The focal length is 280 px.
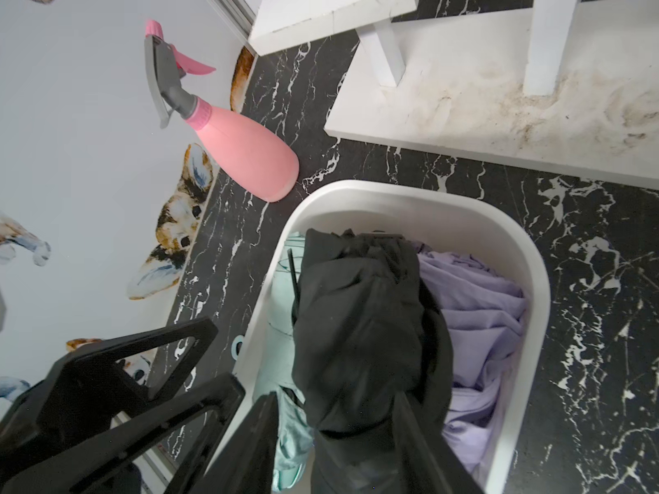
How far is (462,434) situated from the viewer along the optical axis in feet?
0.442

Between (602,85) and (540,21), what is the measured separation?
81 mm

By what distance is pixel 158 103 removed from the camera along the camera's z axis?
275 millimetres

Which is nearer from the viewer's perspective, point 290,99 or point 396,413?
point 396,413

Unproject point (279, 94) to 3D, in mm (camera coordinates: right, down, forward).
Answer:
(-83, -238, 470)

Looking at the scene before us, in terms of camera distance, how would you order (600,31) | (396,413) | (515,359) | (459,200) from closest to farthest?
(396,413) → (515,359) → (459,200) → (600,31)

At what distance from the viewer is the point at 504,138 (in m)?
0.259

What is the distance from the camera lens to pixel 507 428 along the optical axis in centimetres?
11.5

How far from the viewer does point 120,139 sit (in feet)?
1.480

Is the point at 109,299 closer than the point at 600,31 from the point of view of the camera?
No

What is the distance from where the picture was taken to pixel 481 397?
13.3 cm

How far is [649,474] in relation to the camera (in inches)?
6.87

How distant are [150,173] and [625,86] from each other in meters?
0.615

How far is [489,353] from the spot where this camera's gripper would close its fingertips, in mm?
83

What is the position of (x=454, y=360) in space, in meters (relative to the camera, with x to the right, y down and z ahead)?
(0.061, 0.052, 0.133)

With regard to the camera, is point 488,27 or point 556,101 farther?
point 488,27

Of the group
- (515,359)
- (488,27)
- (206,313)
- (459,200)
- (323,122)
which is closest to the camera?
(515,359)

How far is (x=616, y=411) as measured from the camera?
0.619 feet

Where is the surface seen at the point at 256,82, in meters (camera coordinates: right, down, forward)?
(-0.133, -0.281, 0.515)

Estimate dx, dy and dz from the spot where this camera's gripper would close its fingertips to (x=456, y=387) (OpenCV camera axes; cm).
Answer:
(6.1, 1.4, 4.3)

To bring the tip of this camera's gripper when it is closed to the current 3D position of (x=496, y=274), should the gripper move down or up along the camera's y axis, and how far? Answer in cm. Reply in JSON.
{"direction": "up", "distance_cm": 3.7}

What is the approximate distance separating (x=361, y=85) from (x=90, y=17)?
0.389 metres

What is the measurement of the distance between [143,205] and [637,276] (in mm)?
632

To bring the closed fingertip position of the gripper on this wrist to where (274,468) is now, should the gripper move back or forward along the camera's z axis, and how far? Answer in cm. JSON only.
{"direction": "back", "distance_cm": 3.1}

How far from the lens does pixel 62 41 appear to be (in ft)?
1.257

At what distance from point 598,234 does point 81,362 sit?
1.202 ft

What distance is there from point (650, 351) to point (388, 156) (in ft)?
0.902
